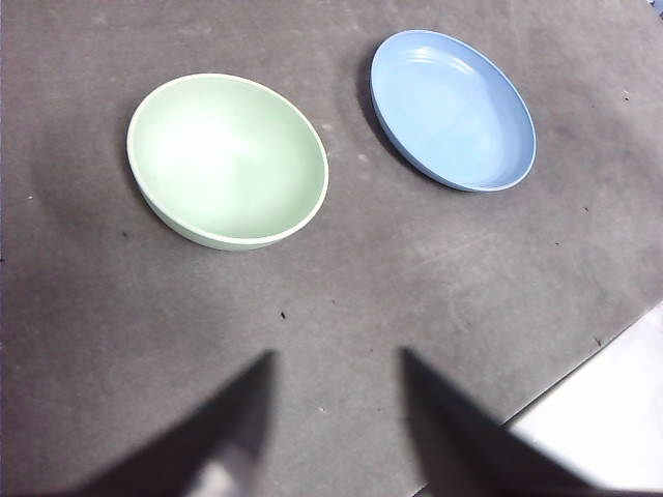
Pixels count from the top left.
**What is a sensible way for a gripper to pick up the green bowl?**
Pinch its rim gently with one finger inside and one outside, then lift it straight up while keeping it level.

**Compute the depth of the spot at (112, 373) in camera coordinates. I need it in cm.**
29.1

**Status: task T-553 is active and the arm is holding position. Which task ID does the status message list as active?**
The active task is T-553.

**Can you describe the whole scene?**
A pale green bowl and a shallow blue plate sit apart on a dark grey, speckled surface, and both look empty. Blurry dark gripper fingers reach in from the bottom edge, and a white area shows at the lower right.

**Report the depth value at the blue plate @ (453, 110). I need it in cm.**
51.5

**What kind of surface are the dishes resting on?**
A dark grey, scuffed and speckled surface

